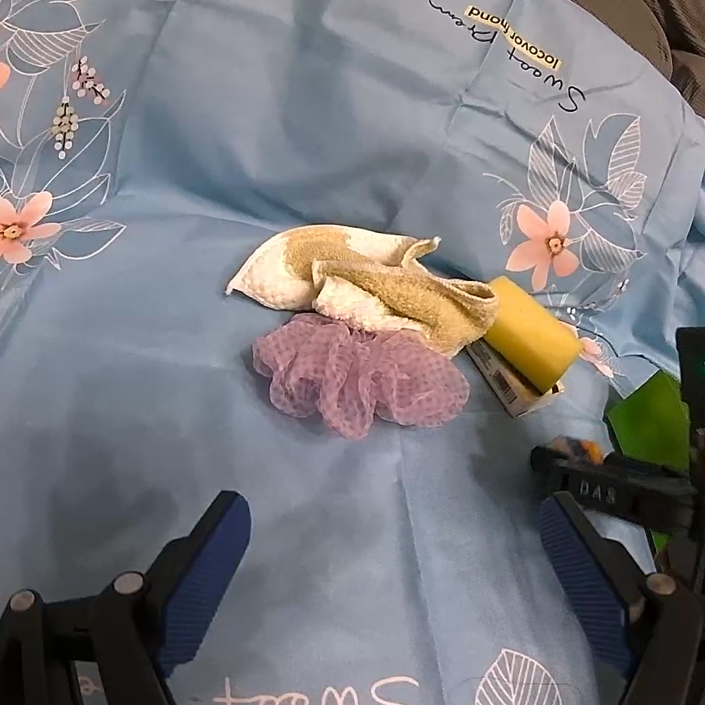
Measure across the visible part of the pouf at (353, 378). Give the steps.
Physical size ≈ 11.5 cm
Edges: (252, 360), (466, 400)
Size in the image = √((466 − 252)² + (400 − 360)²) = 218 px
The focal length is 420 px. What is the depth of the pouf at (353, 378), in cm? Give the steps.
Distance = focal length × physical size / size in the image = 420 × 11.5 / 218 = 22.2 cm
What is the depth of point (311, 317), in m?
0.25
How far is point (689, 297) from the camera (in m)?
0.51
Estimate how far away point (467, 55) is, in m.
0.27
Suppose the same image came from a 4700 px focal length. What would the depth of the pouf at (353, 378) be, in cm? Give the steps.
Distance = focal length × physical size / size in the image = 4700 × 11.5 / 218 = 247.9 cm
